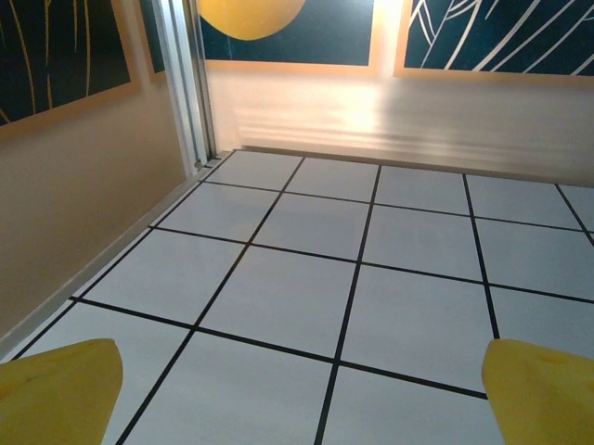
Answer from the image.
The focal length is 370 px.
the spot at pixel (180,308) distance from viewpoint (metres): 0.270
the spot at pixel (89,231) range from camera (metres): 0.371
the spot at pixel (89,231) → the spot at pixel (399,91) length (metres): 0.381
